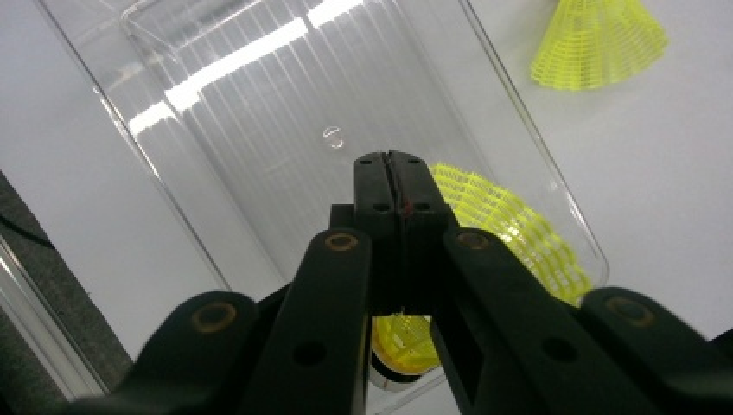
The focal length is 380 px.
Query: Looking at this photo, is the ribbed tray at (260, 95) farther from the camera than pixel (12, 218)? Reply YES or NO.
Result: NO
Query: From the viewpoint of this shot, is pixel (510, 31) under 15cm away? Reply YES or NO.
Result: NO
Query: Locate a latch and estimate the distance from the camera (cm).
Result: The camera can't see the latch from here.
